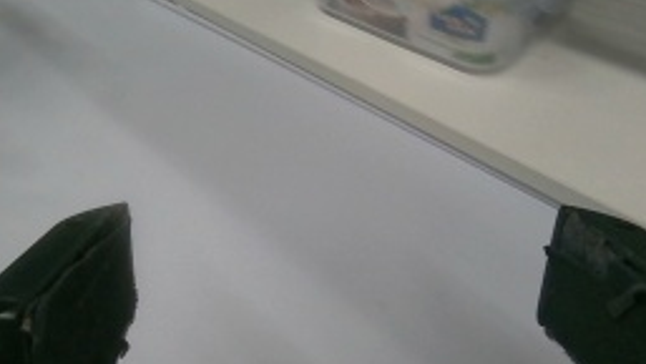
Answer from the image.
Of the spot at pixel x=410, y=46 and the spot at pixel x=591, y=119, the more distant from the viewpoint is the spot at pixel x=410, y=46.
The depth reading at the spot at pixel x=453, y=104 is 24.4cm.
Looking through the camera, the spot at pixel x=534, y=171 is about 21.4cm away.
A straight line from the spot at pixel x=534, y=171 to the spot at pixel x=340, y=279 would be 8.5cm long.
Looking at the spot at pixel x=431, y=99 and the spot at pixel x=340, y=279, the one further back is the spot at pixel x=431, y=99.
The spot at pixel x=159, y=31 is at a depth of 33.2cm.
